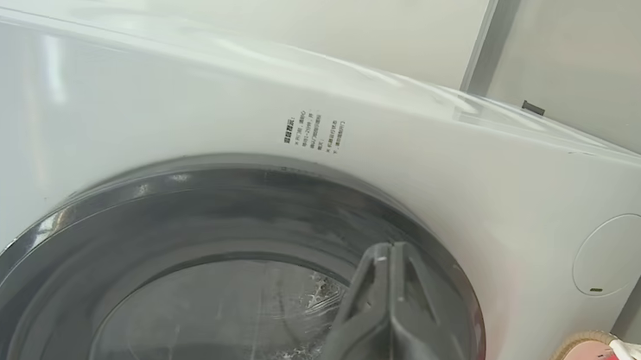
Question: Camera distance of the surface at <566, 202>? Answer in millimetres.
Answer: 408 mm.

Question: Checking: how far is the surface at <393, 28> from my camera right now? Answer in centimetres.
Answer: 89.5 cm.

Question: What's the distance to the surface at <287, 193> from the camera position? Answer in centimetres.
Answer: 36.6 cm.

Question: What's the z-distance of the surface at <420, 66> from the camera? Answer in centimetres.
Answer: 92.2 cm.

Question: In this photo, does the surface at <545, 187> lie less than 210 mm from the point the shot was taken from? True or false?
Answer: False.

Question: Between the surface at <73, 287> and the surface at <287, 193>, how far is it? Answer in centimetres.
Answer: 19.4 cm.

